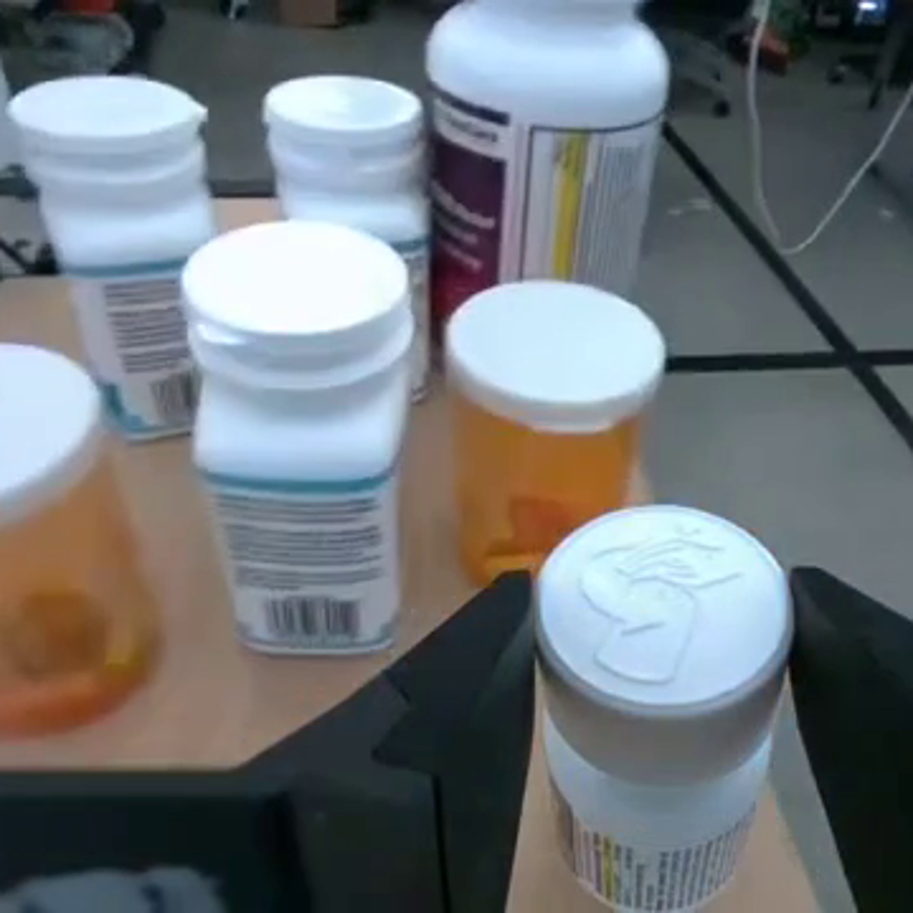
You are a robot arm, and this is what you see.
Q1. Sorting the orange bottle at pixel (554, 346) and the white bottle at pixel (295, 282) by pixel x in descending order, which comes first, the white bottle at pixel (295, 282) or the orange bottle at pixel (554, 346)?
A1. the orange bottle

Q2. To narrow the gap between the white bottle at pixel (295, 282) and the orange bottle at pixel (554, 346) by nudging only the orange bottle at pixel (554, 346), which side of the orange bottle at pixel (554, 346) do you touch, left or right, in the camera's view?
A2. right

